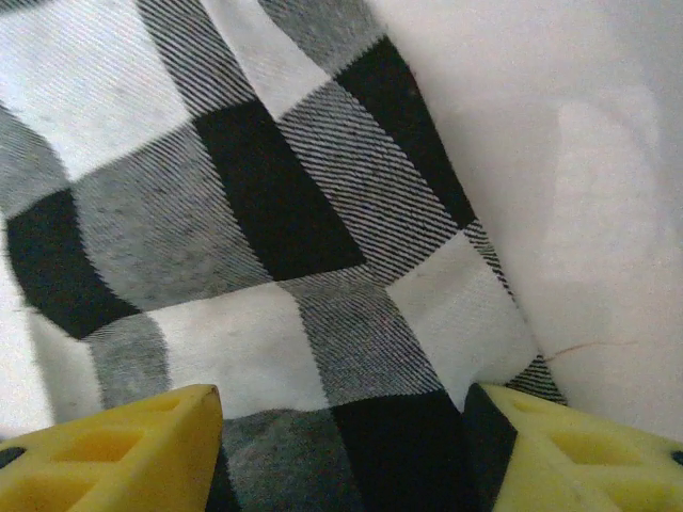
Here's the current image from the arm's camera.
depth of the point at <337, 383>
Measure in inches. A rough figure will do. The depth is 4in.
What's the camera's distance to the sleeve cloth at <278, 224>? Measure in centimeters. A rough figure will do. Depth: 9cm.
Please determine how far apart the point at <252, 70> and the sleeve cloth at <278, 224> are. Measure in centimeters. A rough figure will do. They're about 3cm apart.
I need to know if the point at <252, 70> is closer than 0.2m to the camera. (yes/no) Yes
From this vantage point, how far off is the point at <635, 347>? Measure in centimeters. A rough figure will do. Looks like 8cm.
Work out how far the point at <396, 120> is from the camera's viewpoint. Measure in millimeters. Roughly 86mm.
